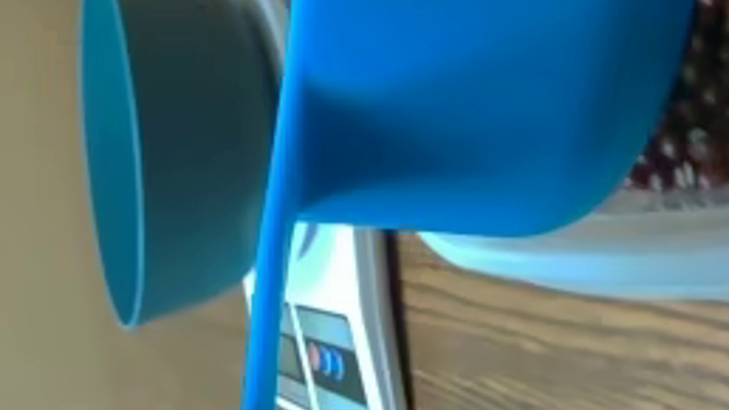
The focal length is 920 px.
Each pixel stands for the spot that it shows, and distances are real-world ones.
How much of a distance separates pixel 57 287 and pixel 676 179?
3.637 feet

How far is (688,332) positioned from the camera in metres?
0.239

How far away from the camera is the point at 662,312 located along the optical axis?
24.6 cm

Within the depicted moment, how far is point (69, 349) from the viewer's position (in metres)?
1.187

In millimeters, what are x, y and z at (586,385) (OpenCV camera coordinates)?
(64, 52, 279)

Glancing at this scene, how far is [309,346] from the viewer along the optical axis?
437 mm

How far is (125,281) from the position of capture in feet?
1.479

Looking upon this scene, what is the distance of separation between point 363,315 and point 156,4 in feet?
0.489

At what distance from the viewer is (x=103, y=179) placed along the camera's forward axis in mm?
481

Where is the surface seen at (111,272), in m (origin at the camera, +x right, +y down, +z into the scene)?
(-0.128, 0.034, 0.455)

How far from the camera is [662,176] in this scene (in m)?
0.185

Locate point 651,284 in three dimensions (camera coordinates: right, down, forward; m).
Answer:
(0.042, 0.012, 0.143)

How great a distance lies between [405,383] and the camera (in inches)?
15.27

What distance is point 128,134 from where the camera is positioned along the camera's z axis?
485 mm
